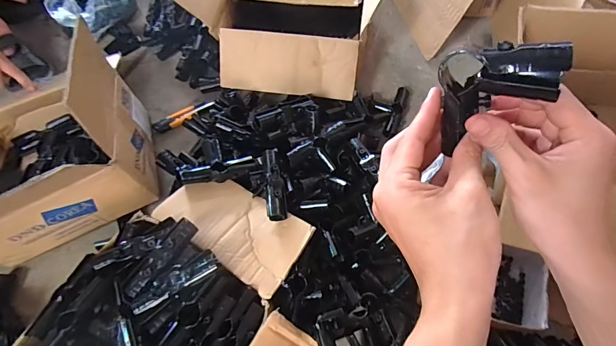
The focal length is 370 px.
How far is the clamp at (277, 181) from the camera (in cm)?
66.9
